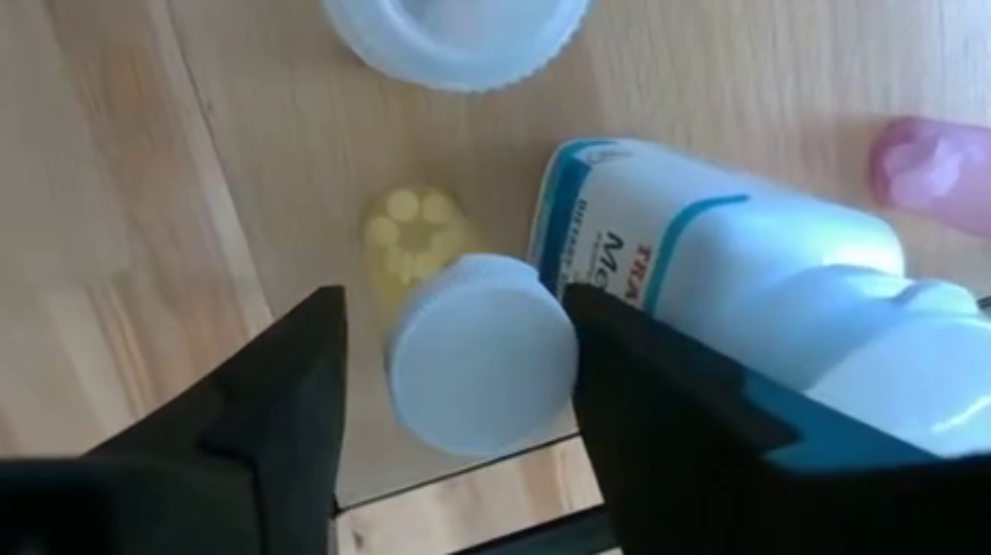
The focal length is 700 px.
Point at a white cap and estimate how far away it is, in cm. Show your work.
Position in the image: (483, 350)
Endpoints: (400, 415), (558, 305)
Span in the image = sqrt((558 - 400)^2 + (415 - 305)^2) = 193 px
Actual span: about 2.5 cm
Distance = focal length * actual span / span in the image = 700 * 2.5 / 193 = 9.1 cm
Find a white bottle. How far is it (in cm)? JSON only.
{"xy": [751, 264], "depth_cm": 8.9}
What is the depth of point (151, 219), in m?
0.293
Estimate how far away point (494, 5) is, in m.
0.082
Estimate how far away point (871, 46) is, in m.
0.158
